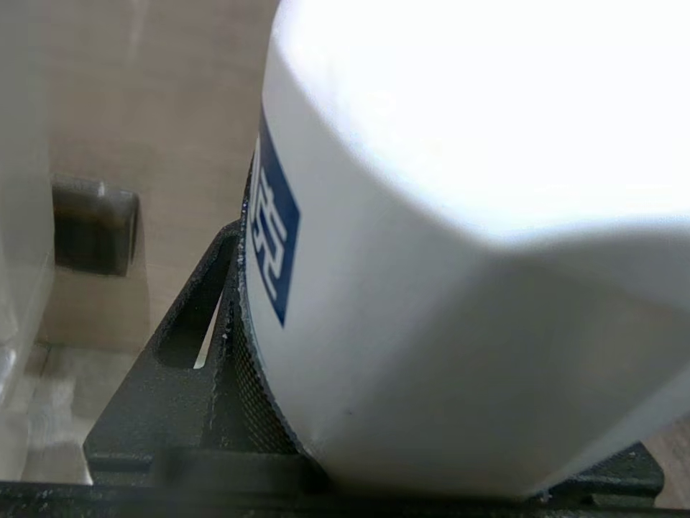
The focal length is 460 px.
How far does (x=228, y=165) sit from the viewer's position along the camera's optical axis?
0.567 metres

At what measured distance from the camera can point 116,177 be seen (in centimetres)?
55.6

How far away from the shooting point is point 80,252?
1.918 feet

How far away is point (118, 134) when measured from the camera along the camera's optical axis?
51.1 cm

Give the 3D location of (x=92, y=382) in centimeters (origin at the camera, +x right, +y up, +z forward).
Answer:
(-47.2, -23.0, 81.8)

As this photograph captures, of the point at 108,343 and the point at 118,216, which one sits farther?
the point at 108,343

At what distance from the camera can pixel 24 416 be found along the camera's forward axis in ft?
2.406

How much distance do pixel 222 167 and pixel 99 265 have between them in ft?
0.740

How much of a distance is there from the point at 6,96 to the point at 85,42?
18.2cm

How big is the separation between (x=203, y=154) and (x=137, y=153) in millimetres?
78

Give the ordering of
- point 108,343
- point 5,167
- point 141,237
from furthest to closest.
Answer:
point 108,343 → point 141,237 → point 5,167

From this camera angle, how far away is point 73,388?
79.9 cm

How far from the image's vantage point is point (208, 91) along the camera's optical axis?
19.27 inches

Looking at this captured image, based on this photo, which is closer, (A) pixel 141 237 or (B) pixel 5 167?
(B) pixel 5 167

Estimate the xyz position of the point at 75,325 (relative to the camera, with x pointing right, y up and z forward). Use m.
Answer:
(-0.486, -0.120, 0.790)

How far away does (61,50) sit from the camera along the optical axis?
429mm

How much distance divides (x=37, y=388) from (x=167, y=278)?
1.113ft

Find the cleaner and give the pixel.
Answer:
(434, 288)
